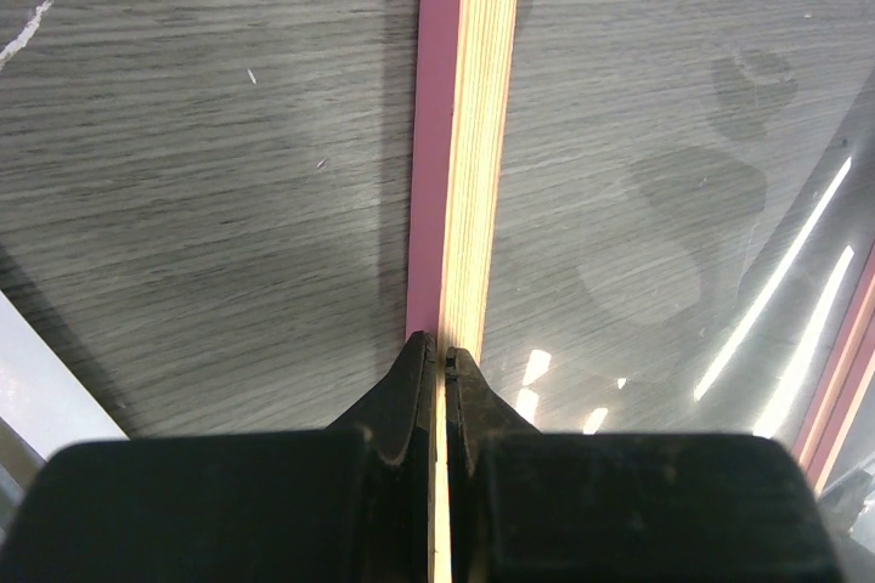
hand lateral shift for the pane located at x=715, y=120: Right: 10.4 cm.
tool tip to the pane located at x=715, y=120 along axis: 9.8 cm.
